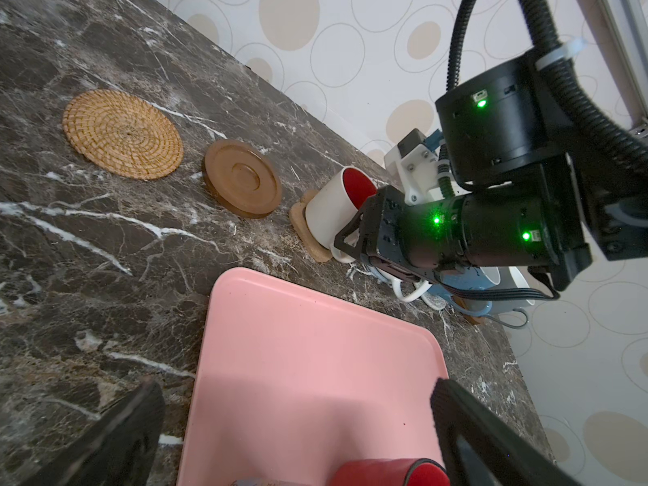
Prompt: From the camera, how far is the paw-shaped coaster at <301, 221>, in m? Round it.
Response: 0.38

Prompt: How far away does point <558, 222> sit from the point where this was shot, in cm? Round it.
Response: 19

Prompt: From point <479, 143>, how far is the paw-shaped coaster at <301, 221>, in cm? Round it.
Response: 24

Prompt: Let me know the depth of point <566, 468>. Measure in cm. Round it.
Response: 62

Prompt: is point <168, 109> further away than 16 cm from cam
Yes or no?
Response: yes

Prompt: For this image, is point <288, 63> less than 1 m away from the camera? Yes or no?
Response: yes

